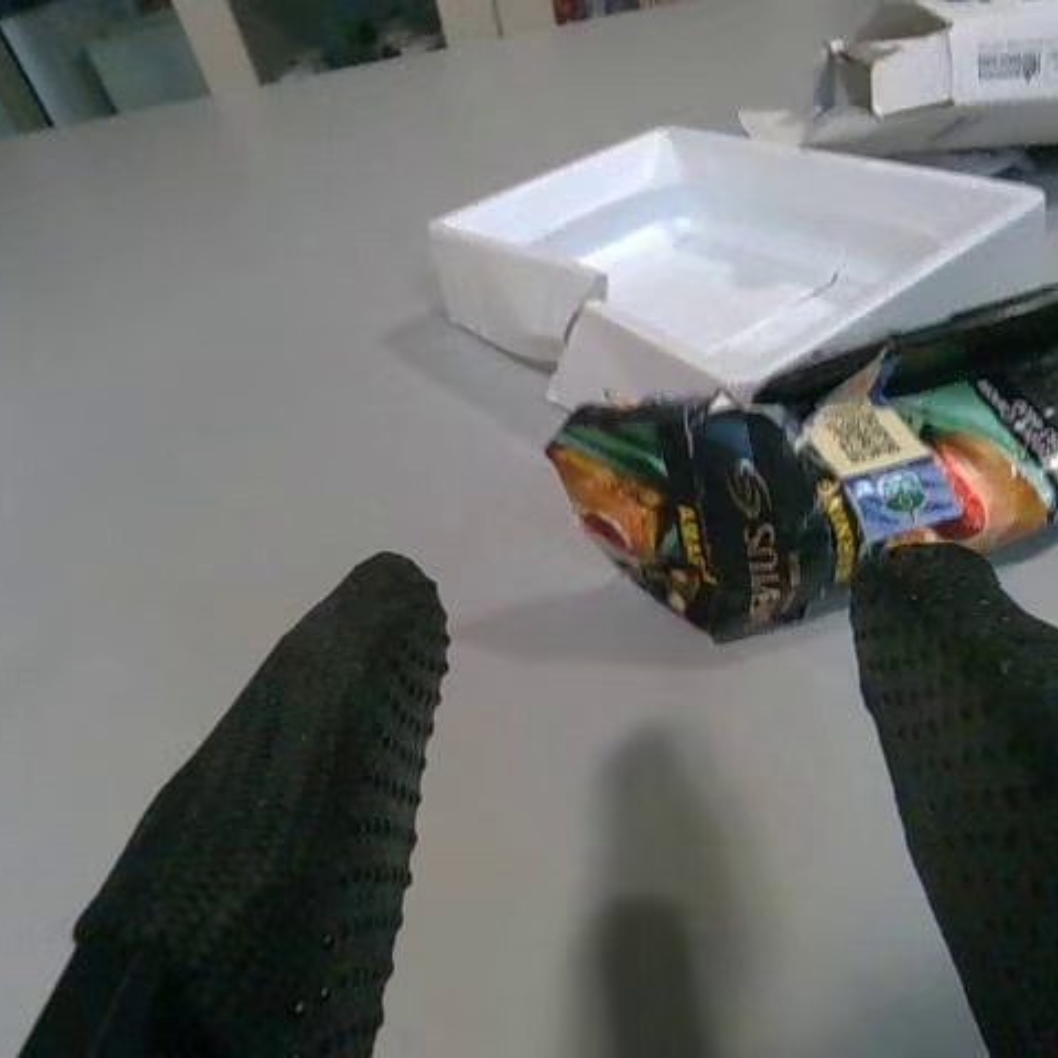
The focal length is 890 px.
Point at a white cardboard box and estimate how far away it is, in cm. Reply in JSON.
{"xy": [677, 263], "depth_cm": 28.9}
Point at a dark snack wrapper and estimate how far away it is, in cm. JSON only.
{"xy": [975, 428], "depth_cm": 16.4}
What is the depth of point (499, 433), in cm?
23.7
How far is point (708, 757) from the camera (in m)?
0.148
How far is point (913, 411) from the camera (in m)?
0.167
